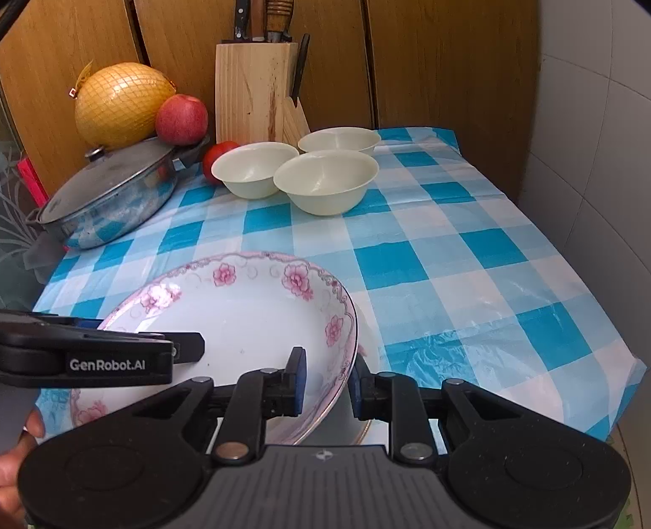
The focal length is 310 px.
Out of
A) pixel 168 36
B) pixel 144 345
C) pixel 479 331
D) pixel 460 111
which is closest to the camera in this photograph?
pixel 144 345

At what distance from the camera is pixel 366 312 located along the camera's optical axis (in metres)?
0.240

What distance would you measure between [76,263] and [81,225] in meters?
0.081

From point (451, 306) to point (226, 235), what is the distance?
9.83 inches

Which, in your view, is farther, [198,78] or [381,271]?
[198,78]

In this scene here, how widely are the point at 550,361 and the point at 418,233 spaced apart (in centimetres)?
17.9

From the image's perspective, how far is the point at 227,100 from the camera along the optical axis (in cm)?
41.3

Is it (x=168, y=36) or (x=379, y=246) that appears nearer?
(x=379, y=246)

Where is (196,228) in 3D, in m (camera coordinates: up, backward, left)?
(0.046, -0.368, 0.161)

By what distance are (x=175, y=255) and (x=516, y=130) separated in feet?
2.290

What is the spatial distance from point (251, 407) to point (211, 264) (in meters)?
0.158

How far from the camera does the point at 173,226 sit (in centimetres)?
38.5

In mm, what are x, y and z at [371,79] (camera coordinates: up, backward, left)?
(333, -491, -82)

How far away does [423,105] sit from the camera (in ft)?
1.714

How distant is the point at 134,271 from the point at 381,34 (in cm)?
52.3

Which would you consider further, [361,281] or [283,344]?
[361,281]

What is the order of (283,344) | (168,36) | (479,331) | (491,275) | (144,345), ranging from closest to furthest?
(144,345) → (283,344) → (479,331) → (491,275) → (168,36)

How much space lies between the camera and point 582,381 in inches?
6.36

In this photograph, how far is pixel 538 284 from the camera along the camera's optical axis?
0.238 m

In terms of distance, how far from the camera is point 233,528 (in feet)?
0.109

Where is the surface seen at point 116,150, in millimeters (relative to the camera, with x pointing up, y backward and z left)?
(189, -398, 333)

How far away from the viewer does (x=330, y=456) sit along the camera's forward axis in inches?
2.10

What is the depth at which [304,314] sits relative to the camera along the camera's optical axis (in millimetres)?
184
